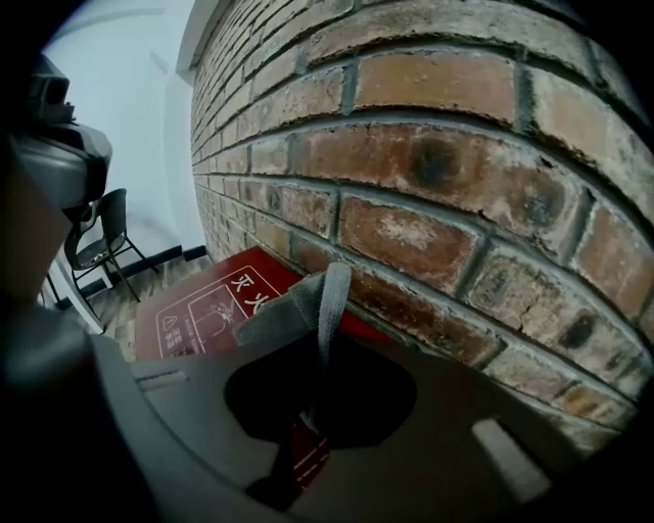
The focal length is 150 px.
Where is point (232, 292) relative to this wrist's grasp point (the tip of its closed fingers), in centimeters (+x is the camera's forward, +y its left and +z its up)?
(4.0, 9.3, 1.4)

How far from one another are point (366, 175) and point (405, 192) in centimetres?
3.3

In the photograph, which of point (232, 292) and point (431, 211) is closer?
point (431, 211)

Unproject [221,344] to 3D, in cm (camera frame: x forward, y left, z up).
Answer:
(10.0, 8.5, -7.2)

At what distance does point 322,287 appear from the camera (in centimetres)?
11.0

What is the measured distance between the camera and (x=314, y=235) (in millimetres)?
172

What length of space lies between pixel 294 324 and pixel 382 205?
4.43 inches

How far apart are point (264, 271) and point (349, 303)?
109 millimetres

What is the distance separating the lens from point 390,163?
9.4 centimetres

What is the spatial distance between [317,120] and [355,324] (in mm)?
188

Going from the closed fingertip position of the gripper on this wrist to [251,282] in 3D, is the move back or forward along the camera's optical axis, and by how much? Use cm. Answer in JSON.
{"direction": "forward", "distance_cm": 5.5}

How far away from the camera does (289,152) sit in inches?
6.04

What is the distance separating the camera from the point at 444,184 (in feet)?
0.252

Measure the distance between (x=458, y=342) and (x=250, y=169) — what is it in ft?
1.131

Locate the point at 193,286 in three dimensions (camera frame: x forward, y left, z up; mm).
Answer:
(148, 157, -37)

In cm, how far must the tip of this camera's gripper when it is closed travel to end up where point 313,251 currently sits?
9.6

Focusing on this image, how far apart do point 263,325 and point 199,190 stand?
96.4 cm

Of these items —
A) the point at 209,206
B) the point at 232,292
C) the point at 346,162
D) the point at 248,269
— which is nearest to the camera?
the point at 346,162

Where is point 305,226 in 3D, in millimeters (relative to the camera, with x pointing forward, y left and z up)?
(177, 25, 34)

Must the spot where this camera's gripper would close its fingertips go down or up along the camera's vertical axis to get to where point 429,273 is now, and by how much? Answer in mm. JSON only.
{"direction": "up", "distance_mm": 40}

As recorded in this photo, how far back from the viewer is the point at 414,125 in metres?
0.073

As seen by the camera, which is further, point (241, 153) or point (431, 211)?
point (241, 153)

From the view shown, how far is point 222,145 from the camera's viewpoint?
0.287m

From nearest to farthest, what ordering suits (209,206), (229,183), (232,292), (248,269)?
1. (232,292)
2. (248,269)
3. (229,183)
4. (209,206)

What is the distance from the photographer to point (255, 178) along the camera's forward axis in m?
0.219

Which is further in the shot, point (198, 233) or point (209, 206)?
point (198, 233)

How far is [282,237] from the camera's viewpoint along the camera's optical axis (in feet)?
0.718
